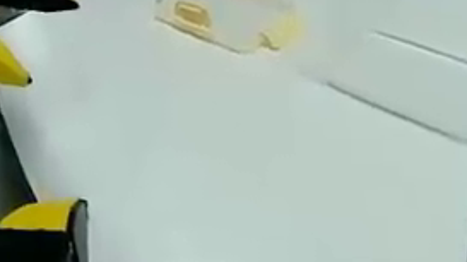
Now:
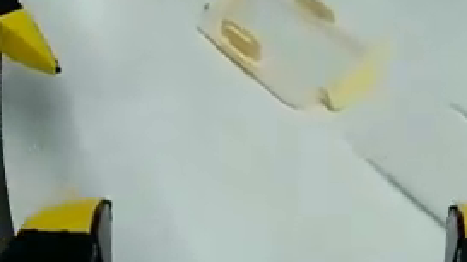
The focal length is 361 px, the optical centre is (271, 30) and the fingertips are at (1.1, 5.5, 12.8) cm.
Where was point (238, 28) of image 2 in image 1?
[189, 4]
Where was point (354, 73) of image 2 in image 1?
[286, 22]
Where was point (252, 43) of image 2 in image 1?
[201, 13]
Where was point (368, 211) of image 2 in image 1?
[318, 110]
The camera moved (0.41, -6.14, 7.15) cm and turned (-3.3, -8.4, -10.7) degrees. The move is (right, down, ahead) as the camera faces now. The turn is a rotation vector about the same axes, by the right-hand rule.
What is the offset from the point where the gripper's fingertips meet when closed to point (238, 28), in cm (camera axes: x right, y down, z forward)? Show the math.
In image 1: (189, 4)
Lens distortion: small
Corrected for the turn = (189, 4) rotated by (3.3, 8.4, 10.7) degrees = (251, -26)
Parallax in y = -26 − 28 = -54 px
Pixels from centre = -26 − 30 = -56 px
Depth = (focal length × move down − pixels from centre × move ahead) / parallax = (361 × (-6.14) − (-56) × 7.15) / (-54) = (-2216.54 − (-400.4)) / (-54) = -1816.14 / (-54) = 33.6 cm
Right of the camera = (x − centre x) × depth / focal length = (238 − 271) × 33.6 / 361 = -3.1 cm
Down from the camera = (y − centre y) × depth / focal length = (28 − 30) × 33.6 / 361 = -0.2 cm
Offset = (right, down, depth) − fingertips = (-3.1, -0.2, 33.6) − (1.1, 5.5, 12.8) = (-4.2, -5.7, 20.8) cm
Between the fingers? no
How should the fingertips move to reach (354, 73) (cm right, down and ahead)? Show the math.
In image 1: (286, 22)
Lens distortion: small
Corrected for the turn = (286, 22) rotated by (3.3, 8.4, 10.7) degrees = (343, 9)
Parallax in y = 9 − 73 = -64 px
Pixels from centre = 9 − 30 = -21 px
Depth = (focal length × move down − pixels from centre × move ahead) / parallax = (361 × (-6.14) − (-21) × 7.15) / (-64) = (-2216.54 − (-150.15)) / (-64) = -2066.39 / (-64) = 32.3 cm
Right of the camera ≈ 7.6 cm
Down from the camera ≈ 3.9 cm
Offset = (right, down, depth) − fingertips = (7.6, 3.9, 32.3) − (1.1, 5.5, 12.8) = (6.5, -1.6, 19.5) cm
Between the fingers? no
